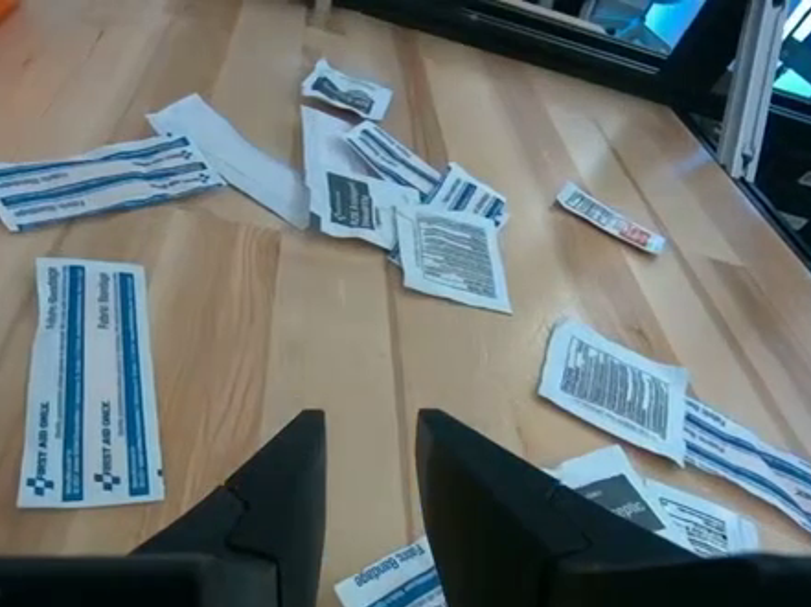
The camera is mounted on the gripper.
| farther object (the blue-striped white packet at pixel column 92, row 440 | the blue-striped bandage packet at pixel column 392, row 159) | blue-striped bandage packet |
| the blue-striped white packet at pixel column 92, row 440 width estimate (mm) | 34 |
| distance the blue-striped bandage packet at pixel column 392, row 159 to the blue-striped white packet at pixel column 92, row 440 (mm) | 205 |
